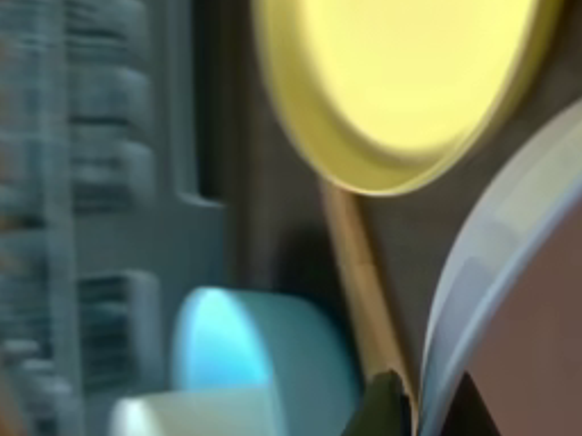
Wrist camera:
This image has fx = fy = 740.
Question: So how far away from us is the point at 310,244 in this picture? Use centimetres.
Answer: about 36.4cm

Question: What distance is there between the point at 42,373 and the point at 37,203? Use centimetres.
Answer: about 20.2cm

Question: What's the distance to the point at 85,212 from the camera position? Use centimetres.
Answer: about 40.4cm

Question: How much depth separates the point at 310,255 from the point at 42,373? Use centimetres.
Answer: about 31.2cm

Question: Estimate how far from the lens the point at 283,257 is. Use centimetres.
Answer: about 39.0cm

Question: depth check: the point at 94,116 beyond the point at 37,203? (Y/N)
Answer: N

